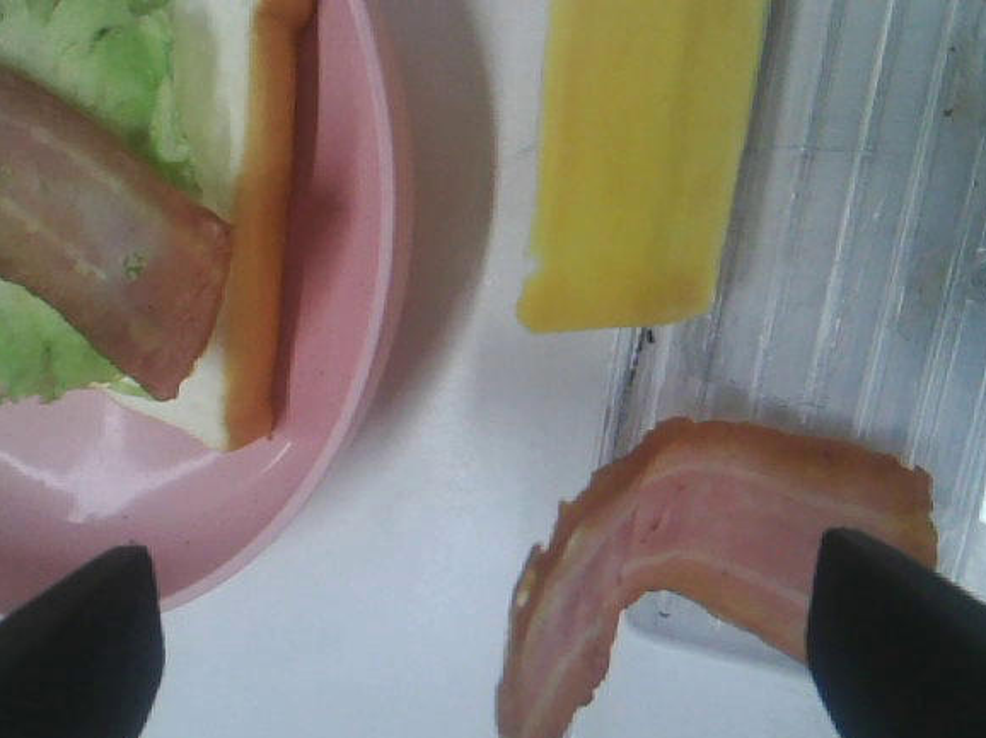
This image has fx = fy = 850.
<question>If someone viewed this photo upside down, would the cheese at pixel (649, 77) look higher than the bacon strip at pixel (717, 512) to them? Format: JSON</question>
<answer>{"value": "no"}</answer>
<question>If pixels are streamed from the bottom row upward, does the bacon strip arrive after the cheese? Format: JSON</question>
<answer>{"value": "no"}</answer>
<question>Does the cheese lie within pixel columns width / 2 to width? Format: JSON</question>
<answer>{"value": "yes"}</answer>
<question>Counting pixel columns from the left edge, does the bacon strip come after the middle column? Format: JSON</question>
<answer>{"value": "yes"}</answer>
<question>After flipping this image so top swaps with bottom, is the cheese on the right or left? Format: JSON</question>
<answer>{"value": "right"}</answer>
